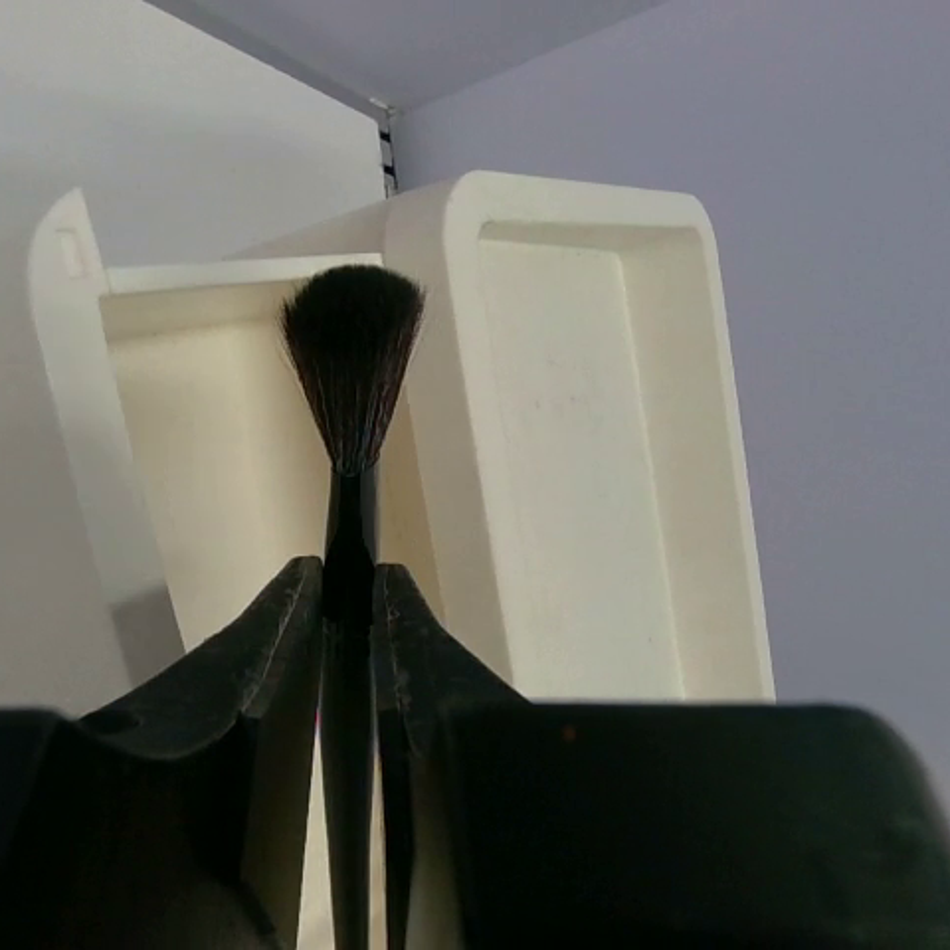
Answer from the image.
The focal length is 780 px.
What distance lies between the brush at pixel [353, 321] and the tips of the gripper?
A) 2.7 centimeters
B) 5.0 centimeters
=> B
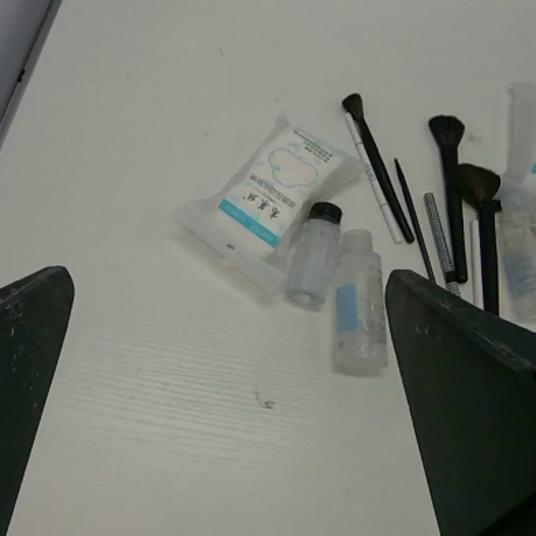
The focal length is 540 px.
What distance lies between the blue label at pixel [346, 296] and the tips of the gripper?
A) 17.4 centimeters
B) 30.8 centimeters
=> B
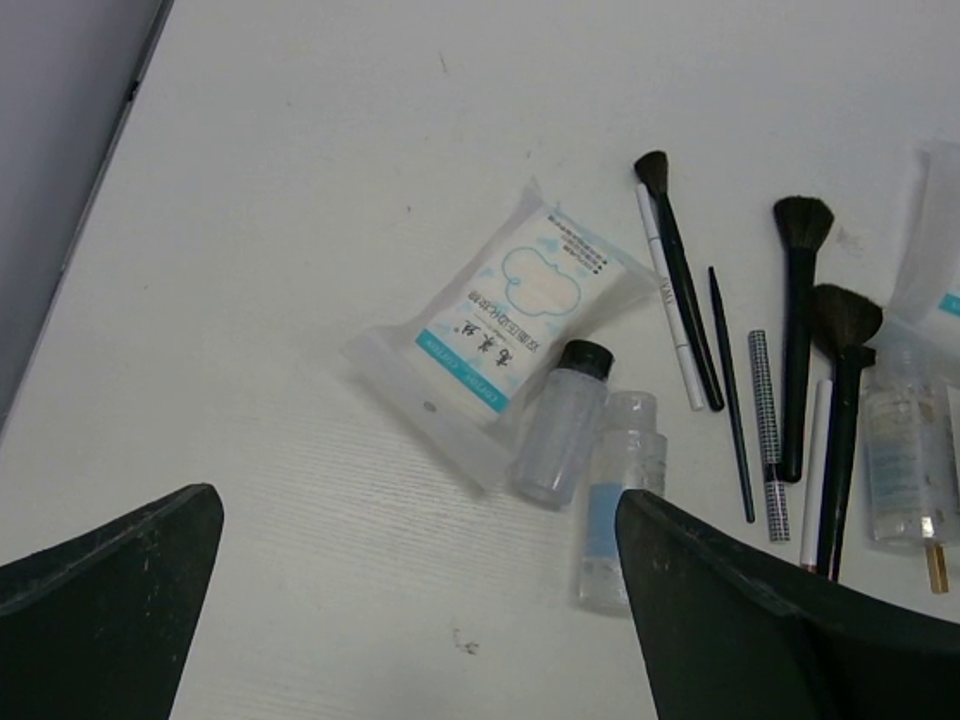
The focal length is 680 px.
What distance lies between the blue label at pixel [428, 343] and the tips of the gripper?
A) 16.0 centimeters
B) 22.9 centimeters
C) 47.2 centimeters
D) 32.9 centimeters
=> B
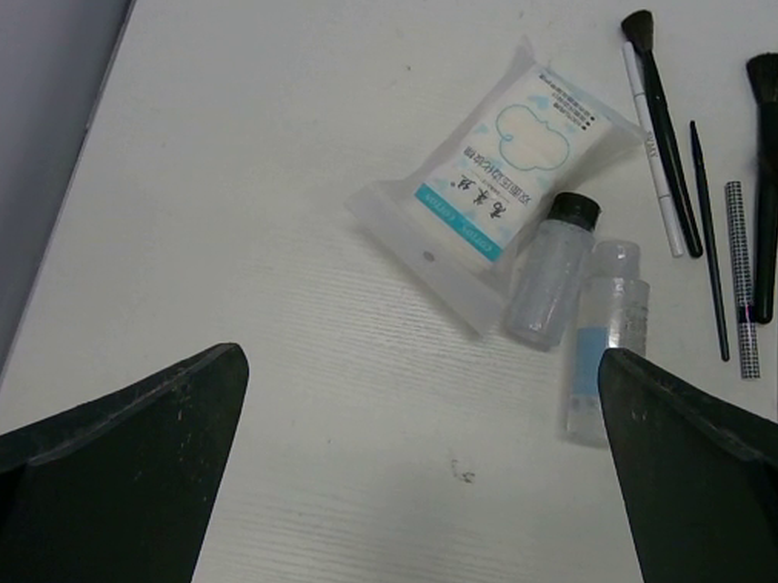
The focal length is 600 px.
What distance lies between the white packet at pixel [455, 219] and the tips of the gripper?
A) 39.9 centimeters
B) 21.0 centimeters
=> B
